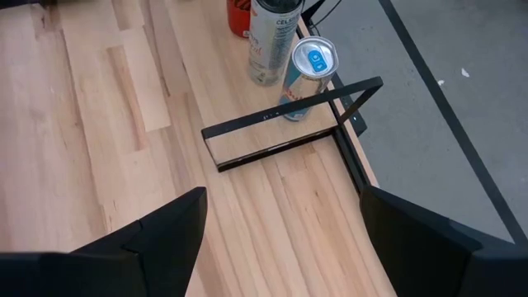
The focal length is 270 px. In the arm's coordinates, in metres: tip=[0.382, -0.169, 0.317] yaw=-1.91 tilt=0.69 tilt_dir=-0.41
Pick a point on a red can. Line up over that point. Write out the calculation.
Red can: pixel (237, 15)
Going straight down, the gripper lands at: (255, 228)
Error right in the image ≈ -0.035 m
Error up in the image ≈ 0.298 m
Image right, in the arm's axes = (cos(yaw), sin(yaw)) = (cos(-1.91), sin(-1.91)) = (-0.333, -0.943)
Image up, in the arm's axes = (-sin(yaw), cos(yaw)) = (0.943, -0.333)
Move = error right × image right + error up × image up = -0.035 × (-0.333, -0.943) + 0.298 × (0.943, -0.333) = (0.293, -0.066) m
New position = tip + move = (0.382, -0.169) + (0.293, -0.066) = (0.675, -0.235) m
Length of the move = √(0.293² + (-0.066)²) = 0.300 m
Lined up to begin with (within 0.02 m)? 0.300 ≥ 0.02, so no
